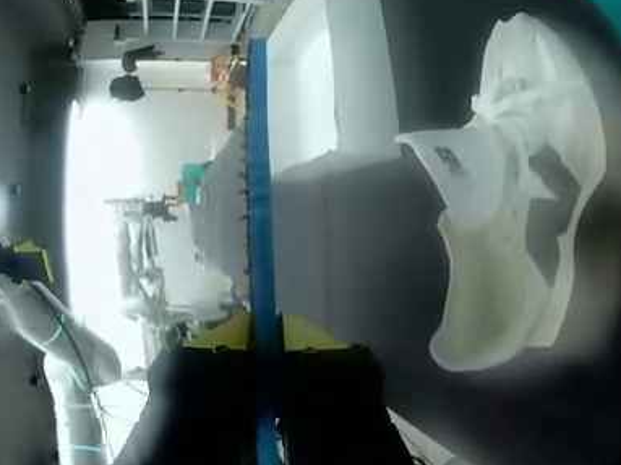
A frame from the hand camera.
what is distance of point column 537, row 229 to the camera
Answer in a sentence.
It's roughly 0.20 m from the lens.
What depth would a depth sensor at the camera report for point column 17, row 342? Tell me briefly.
Close to 2.91 m.
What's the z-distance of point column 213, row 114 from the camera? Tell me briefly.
4.42 m.
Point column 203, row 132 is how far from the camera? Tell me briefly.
4.37 m or so.
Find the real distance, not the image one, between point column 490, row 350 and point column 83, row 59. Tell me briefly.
Looks like 5.39 m.
